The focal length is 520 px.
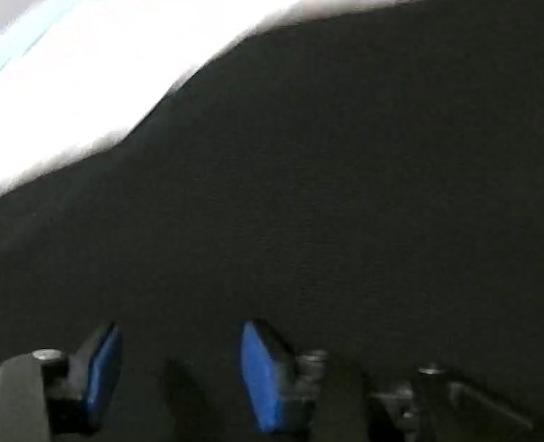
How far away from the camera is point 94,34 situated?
1.386 feet

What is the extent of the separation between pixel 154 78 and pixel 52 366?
0.876 ft

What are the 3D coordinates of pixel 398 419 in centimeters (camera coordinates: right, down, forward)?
(2.2, 3.3, 8.4)

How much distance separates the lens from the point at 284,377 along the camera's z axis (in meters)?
0.099

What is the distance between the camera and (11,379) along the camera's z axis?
8.0 cm

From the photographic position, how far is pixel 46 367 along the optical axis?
0.091 metres

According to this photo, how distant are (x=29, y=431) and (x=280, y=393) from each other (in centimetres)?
4.5

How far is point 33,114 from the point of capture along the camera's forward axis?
1.384 feet

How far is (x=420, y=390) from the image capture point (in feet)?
0.285

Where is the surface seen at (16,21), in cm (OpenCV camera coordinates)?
(-31.5, -25.4, 58.6)

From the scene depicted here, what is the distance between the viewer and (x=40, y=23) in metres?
0.526

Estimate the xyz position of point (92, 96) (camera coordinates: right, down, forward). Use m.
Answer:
(-0.130, -0.092, 0.370)

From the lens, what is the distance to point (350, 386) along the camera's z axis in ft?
0.287

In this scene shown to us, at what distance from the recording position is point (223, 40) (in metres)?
0.303
